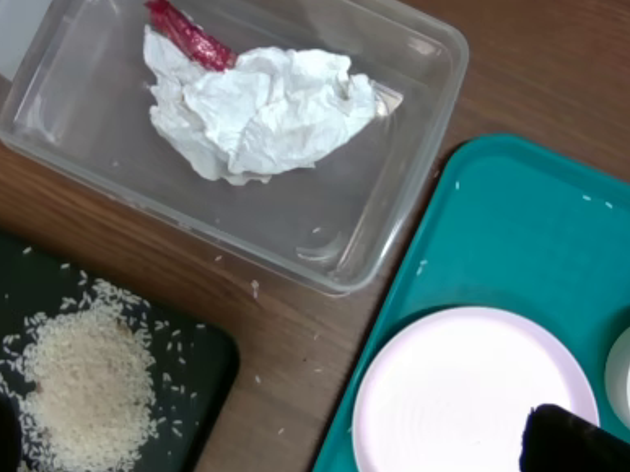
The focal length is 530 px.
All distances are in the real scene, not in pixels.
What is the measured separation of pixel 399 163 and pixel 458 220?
0.066m

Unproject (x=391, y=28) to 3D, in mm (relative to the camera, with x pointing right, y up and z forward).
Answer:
(51, 140, 361)

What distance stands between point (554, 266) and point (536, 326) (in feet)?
0.188

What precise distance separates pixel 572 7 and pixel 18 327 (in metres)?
0.530

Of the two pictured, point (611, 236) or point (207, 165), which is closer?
point (207, 165)

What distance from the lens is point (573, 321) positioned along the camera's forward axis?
1.441ft

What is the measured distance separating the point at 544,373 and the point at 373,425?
5.52 inches

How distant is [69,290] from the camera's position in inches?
16.09

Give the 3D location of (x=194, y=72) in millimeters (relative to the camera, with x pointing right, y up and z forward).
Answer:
(-89, 120, 384)

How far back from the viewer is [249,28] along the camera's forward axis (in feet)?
1.408

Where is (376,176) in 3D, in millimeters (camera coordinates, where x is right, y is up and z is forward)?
(49, 48, 435)

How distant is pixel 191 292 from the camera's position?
420 mm

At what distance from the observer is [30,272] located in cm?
40.7

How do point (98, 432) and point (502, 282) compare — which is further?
point (502, 282)

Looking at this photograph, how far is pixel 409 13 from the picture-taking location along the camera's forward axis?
0.343 m

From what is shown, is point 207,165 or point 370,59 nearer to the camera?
point 207,165

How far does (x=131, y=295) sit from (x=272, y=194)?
139 millimetres

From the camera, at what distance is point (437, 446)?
42.0 cm

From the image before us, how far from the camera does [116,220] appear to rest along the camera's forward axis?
1.379 feet

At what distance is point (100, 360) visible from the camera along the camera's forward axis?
39.9 cm

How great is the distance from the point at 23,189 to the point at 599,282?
47.5cm
